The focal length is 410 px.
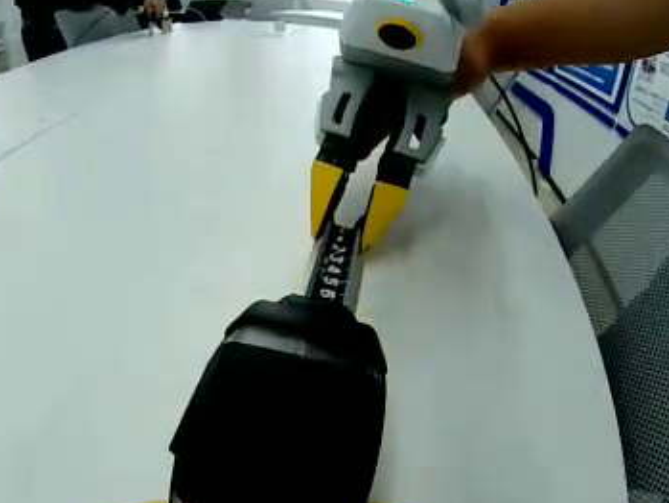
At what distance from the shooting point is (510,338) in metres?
0.23

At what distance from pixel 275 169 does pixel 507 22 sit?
25.2 centimetres

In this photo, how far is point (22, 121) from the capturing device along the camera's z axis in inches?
16.90

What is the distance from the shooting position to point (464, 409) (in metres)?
0.19

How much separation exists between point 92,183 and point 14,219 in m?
0.08

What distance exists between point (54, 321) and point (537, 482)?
10.55 inches

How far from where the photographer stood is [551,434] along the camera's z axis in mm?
182

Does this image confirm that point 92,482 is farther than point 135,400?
No

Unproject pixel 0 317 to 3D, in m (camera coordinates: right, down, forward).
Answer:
(-0.190, 0.030, 0.173)

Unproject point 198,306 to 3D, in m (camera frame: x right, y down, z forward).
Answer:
(-0.073, 0.029, 0.209)

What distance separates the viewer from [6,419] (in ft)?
0.42

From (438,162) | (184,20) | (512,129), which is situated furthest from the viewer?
(512,129)

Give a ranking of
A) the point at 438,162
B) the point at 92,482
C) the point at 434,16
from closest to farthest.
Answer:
the point at 92,482, the point at 434,16, the point at 438,162

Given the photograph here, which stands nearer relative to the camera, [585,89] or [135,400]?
[135,400]

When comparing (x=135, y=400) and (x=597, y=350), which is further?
(x=597, y=350)

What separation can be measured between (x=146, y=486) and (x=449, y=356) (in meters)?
0.17

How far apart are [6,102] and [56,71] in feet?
0.78

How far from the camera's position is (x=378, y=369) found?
86mm

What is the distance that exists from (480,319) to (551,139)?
3.12 metres

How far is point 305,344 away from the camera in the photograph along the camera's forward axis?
0.08 meters

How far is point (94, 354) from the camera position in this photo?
0.559 feet

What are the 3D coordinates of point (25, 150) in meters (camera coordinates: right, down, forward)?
(-0.336, -0.131, 0.351)

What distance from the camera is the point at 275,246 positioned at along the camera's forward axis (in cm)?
26.3
